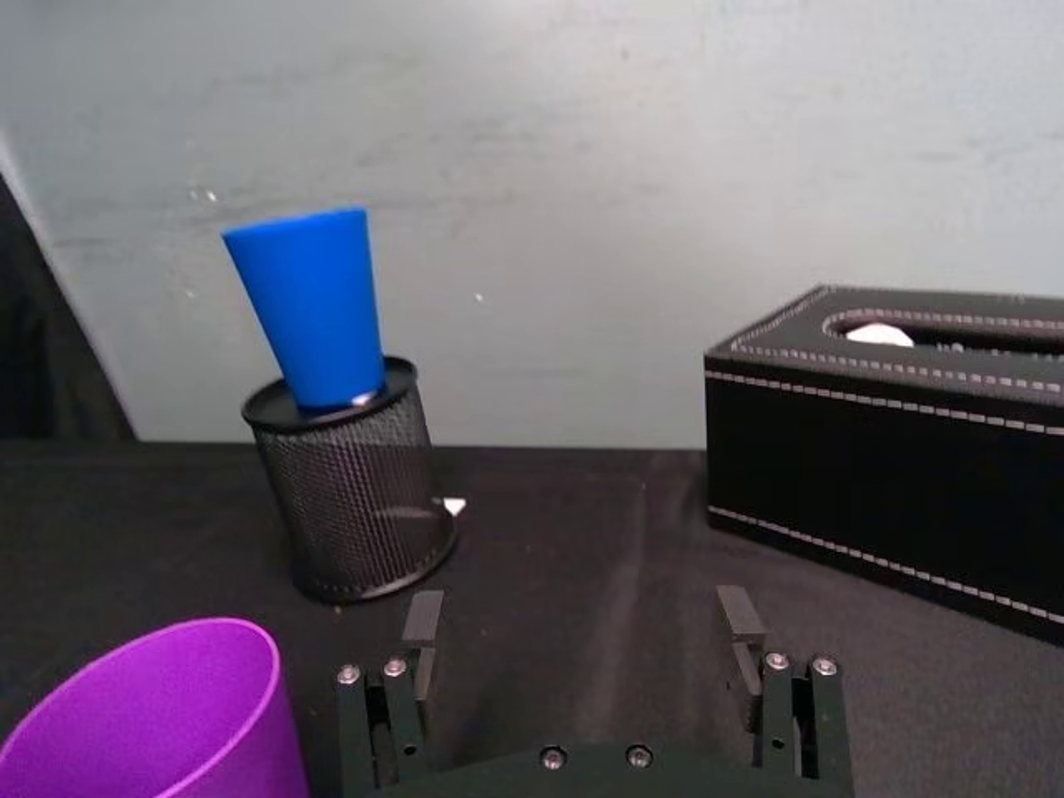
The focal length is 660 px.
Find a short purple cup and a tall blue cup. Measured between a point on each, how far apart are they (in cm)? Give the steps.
Short purple cup: at (158, 707), depth ≈ 19.1 cm
Tall blue cup: at (318, 306), depth ≈ 27.7 cm
Difference in the image plane ≈ 13.1 cm
Depth difference = 27.7 − 19.1 = 8.6 cm
Distance = √(difference in the image plane² + depth difference²) = √(13.1² + 8.6²) = 15.7 cm
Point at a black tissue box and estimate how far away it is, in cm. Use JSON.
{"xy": [898, 451], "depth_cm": 24.8}
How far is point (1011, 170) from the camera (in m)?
0.514
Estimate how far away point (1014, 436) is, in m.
0.217
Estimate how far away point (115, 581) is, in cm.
36.3
